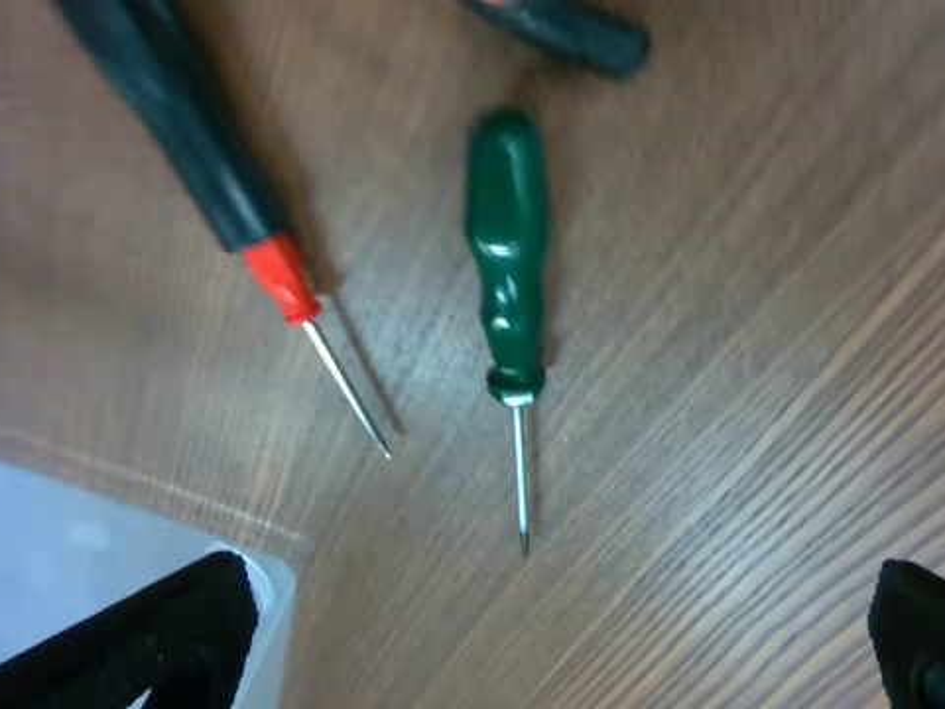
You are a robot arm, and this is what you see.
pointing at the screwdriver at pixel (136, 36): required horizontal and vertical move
Left 8.9 cm, up 7.6 cm
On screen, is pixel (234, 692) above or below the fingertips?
Below
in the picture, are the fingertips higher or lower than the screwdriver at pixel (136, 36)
Lower
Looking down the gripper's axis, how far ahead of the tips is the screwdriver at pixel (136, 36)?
7.5 cm
